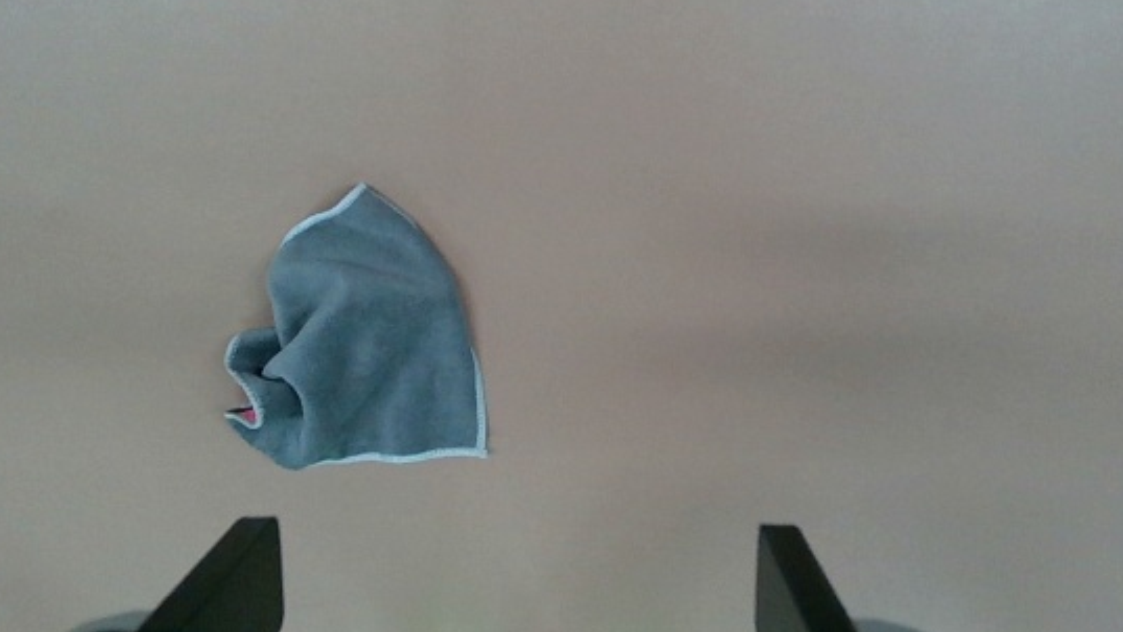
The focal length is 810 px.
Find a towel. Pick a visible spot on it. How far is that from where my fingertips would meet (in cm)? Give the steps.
Where the fingertips would meet: at (527, 538), depth ≈ 16.4 cm
Towel: at (362, 371), depth ≈ 60.2 cm
Forward = object depth − fingertip depth = 60.2 − 16.4 = 43.8 cm
Right of the fingertips ≈ -15.1 cm
Down from the fingertips ≈ 3.5 cm
Straight-line distance = √(forward² + right² + down²) = √(43.8² + (-15.1)² + 3.5²) = 46.5 cm
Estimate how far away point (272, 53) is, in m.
0.55
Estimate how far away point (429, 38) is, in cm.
55.5
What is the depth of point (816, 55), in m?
0.57
